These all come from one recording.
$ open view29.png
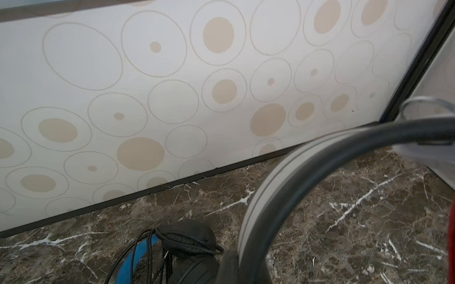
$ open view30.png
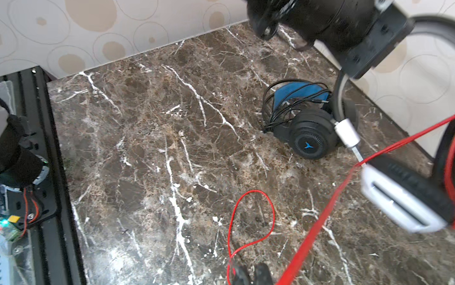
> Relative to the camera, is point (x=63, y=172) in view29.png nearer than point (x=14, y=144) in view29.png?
no
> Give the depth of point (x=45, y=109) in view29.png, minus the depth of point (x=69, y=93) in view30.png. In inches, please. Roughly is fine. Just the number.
-8
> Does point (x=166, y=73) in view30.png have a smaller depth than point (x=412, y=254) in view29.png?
no
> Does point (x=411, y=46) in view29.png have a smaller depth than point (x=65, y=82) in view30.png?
yes
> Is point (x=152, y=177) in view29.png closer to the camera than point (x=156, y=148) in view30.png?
no
